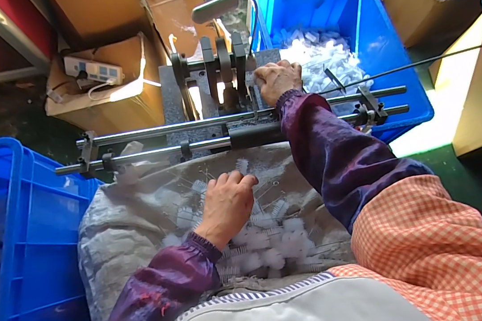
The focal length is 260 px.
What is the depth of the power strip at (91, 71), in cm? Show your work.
Edges: (64, 64), (124, 77)
Physical span ~ 26.2 cm
Span in the image = sqrt((124 - 64)**2 + (77 - 64)**2) = 61 px
Distance = focal length * physical span / span in the image = 260 * 26.2 / 61 = 111.7 cm
